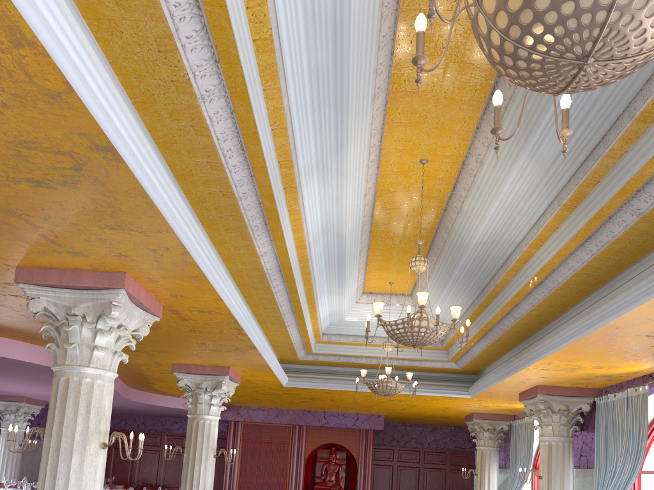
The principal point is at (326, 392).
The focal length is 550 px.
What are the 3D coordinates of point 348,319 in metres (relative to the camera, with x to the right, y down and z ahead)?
(0.42, -1.42, 10.70)

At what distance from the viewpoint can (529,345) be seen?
8478mm

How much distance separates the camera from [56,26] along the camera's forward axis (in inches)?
89.4

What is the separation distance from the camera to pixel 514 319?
7.76m

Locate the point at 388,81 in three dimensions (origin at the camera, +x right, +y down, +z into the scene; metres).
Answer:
(0.54, -2.70, 4.75)

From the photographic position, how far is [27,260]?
4927 millimetres

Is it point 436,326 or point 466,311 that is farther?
point 466,311

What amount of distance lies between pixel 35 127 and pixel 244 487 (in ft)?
47.1

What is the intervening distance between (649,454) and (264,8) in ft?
28.3

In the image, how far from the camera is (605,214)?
4.73 m

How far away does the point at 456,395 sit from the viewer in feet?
38.2

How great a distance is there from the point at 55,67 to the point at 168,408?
44.2 ft

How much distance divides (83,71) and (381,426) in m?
14.3

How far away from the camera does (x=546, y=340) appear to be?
715 cm

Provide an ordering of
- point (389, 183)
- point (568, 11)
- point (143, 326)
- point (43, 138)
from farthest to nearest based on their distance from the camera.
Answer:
point (389, 183), point (143, 326), point (43, 138), point (568, 11)

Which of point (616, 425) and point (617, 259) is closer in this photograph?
point (617, 259)

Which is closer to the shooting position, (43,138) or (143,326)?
(43,138)

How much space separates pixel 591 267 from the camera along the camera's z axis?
5.67 m

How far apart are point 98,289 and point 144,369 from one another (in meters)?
5.81

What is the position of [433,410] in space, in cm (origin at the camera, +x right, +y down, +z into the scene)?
(282, 49, 1443)

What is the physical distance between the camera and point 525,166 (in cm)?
507

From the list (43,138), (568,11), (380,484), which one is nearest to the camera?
(568,11)

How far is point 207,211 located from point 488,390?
713 cm
